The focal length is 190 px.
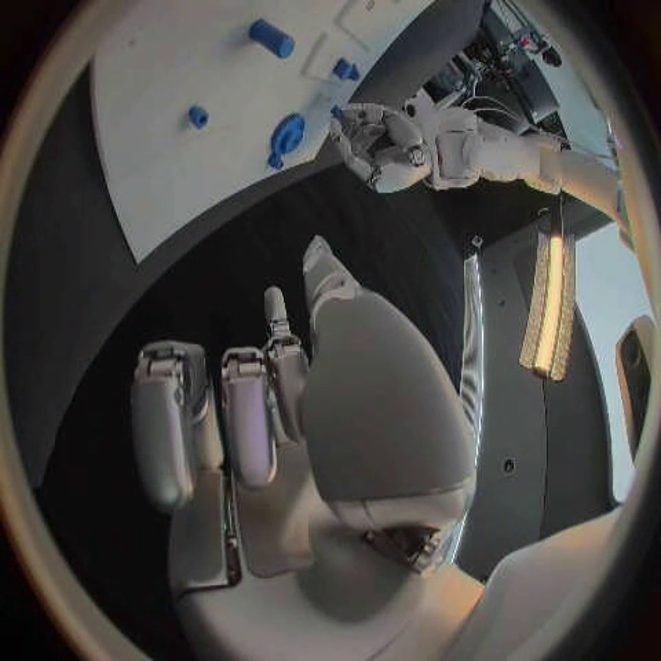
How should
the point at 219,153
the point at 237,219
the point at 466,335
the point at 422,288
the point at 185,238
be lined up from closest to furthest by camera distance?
1. the point at 219,153
2. the point at 185,238
3. the point at 237,219
4. the point at 422,288
5. the point at 466,335

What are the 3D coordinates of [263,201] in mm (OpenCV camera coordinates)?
(-142, -231, 368)

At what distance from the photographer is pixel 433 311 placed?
1421mm

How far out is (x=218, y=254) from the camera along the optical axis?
294 mm

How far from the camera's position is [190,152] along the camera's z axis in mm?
120

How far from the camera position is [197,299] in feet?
0.879

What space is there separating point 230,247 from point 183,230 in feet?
0.346

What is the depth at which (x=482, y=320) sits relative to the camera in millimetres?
1827

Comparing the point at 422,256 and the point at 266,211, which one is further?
the point at 422,256

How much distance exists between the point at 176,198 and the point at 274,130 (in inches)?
5.94

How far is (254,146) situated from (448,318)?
1.981 metres

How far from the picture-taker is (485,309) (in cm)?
186.1

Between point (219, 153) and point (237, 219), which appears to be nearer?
point (219, 153)

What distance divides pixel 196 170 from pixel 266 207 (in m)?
0.243

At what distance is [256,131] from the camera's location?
0.570 feet

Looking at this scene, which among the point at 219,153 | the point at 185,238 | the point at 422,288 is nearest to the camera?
the point at 219,153

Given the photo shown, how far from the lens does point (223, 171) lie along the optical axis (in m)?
0.185

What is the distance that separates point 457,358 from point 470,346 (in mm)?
267

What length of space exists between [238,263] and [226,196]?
11.3cm

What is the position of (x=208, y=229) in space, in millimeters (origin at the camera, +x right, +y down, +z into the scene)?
(-208, -141, 269)

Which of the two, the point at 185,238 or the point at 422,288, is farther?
the point at 422,288

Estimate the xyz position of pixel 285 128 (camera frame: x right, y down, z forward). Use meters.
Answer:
(-0.058, -0.228, 0.200)

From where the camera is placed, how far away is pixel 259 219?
35.7 centimetres
